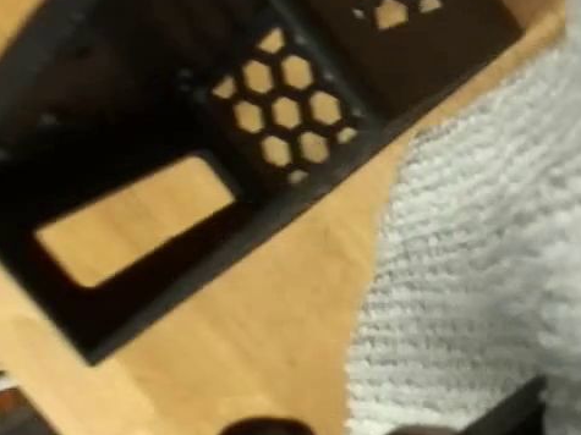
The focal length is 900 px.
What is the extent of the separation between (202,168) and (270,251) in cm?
4.7

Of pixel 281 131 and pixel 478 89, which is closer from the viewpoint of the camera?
pixel 478 89

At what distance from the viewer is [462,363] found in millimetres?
172

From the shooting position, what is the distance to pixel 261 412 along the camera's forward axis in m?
0.45

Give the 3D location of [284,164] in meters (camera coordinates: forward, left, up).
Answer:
(0.363, 0.002, 0.021)

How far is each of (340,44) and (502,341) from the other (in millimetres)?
92

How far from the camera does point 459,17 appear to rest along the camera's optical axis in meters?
0.29

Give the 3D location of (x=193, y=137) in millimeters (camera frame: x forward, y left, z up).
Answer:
(352, 35, 30)

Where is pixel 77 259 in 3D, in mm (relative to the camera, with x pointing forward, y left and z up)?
(464, 103, -22)

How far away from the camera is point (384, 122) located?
22.3 centimetres

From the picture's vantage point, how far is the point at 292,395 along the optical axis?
1.426 feet

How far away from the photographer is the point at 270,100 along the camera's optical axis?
0.34 metres

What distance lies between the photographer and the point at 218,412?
462 mm

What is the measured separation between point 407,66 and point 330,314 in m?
0.18

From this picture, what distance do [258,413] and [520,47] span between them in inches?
8.94

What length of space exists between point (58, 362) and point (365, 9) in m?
0.33

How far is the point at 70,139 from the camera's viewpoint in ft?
0.99

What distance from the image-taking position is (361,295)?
1.290 feet

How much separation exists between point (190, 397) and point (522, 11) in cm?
26.1
